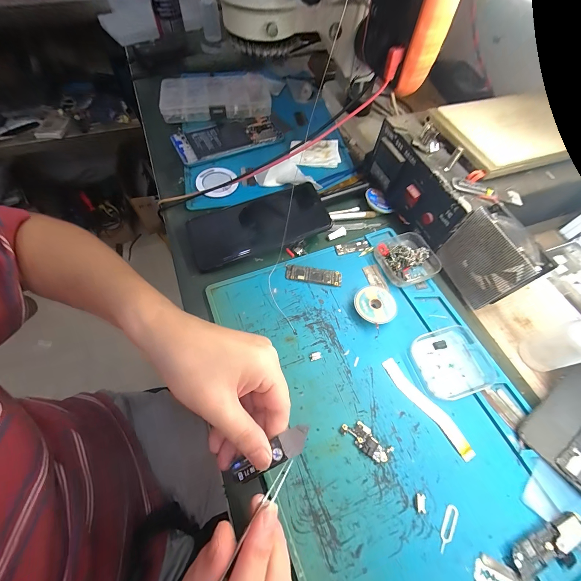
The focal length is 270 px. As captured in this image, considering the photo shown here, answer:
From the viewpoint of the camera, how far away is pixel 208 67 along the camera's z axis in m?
0.513

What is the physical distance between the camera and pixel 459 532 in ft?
0.695

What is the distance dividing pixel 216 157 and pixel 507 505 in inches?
19.59

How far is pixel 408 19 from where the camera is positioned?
0.228 m

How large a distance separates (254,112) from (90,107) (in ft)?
2.186

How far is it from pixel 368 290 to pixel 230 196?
8.83 inches

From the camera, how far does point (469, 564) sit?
0.203 m

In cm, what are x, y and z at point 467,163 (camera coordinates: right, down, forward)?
(19.2, -13.8, 29.6)

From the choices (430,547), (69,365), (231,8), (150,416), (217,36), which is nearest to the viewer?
(430,547)

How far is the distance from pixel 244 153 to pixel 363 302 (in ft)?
0.959

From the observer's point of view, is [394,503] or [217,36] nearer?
[394,503]

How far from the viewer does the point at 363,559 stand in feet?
0.659

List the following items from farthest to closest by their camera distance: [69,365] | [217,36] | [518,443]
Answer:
[69,365] > [217,36] > [518,443]

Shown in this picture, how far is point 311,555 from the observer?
0.657 feet

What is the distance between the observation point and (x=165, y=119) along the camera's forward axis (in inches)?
17.00

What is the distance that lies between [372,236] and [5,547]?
0.449 metres

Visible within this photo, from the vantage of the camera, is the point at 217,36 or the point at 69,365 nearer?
the point at 217,36

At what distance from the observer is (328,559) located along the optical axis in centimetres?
20.0

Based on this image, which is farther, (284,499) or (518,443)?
(518,443)

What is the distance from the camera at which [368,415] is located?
250mm

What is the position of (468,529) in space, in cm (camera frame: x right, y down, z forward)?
(13.9, 18.6, 21.3)

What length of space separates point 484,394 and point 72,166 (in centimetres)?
167.0

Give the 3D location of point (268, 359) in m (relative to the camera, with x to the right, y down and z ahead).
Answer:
(-0.016, 0.051, 0.203)
